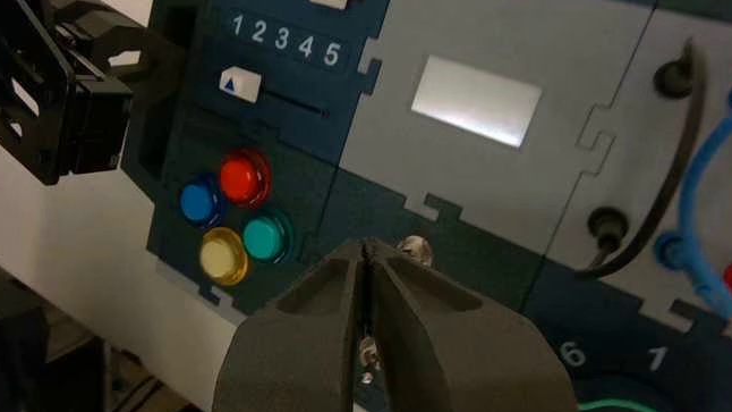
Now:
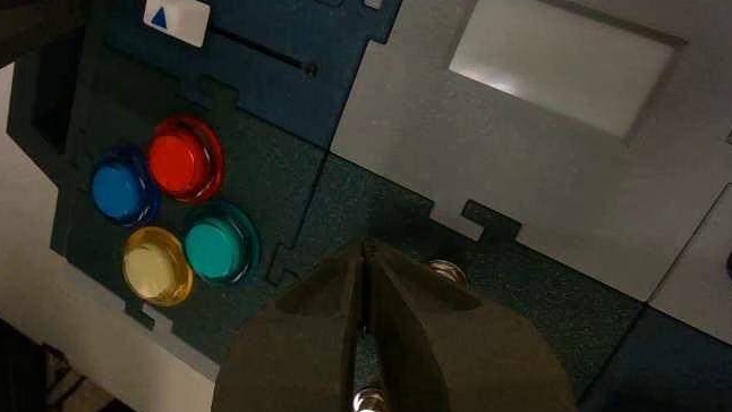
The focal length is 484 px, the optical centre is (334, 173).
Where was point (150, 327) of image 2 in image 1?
[216, 304]
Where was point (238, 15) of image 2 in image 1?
[278, 81]
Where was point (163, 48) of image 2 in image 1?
[229, 104]
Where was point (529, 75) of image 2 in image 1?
[460, 111]
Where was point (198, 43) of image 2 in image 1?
[253, 100]
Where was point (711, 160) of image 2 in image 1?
[570, 158]
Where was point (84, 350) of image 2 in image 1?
[156, 353]
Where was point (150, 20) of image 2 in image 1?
[223, 86]
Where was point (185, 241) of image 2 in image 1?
[243, 235]
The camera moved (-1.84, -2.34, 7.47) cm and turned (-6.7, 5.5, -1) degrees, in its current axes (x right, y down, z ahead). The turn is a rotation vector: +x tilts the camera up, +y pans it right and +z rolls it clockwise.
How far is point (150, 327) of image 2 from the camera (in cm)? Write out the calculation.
In image 1: (216, 304)
Lens distortion: small
With the camera's turn undone = (216, 304) rotated by (6.7, -5.5, 1) degrees = (167, 245)
Shift in y = 245 - 327 = -82 px
Pixels from centre = 245 - 173 = 72 px
Depth = (focal length * move down - pixels from centre * move ahead) / shift = (484 * (-2.34) - 72 * 7.47) / (-82) = (-1132.56 - 537.84) / (-82) = -1670.4 / (-82) = 20.4 cm
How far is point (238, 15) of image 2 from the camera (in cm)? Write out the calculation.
In image 1: (278, 81)
Lens distortion: small
With the camera's turn undone = (278, 81) rotated by (6.7, -5.5, 1) degrees = (230, 17)
Shift in x = 230 - 238 = -8 px, too small to triangulate
Estimated depth ≈ 15.8 cm
